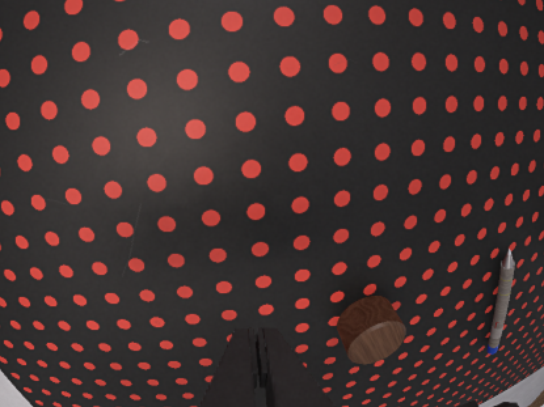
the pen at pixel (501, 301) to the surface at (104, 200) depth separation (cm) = 6.9
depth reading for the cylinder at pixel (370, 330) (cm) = 14.6
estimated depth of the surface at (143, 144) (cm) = 11.3
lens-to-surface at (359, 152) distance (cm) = 12.9
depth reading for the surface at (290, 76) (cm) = 11.2
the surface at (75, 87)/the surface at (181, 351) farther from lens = surface at (181, 351)
